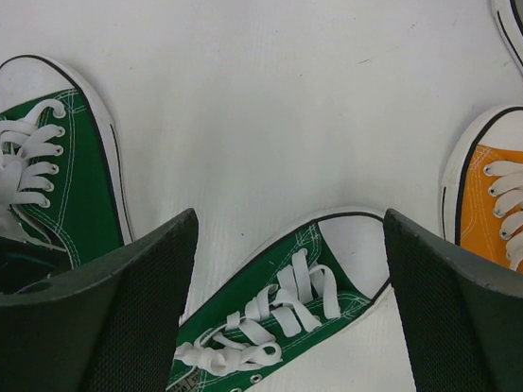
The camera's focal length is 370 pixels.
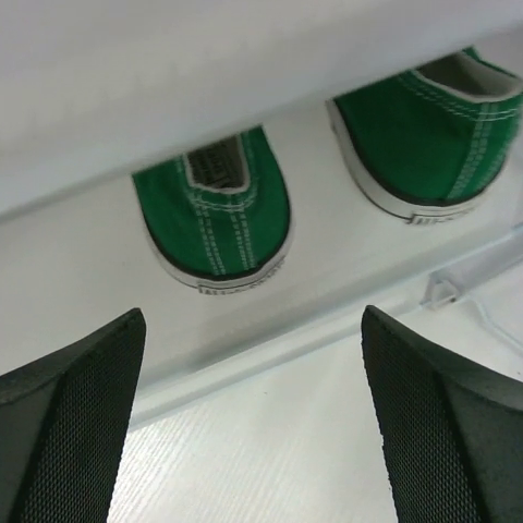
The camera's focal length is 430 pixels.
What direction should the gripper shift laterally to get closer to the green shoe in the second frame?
right
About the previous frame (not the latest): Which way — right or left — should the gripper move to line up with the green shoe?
left
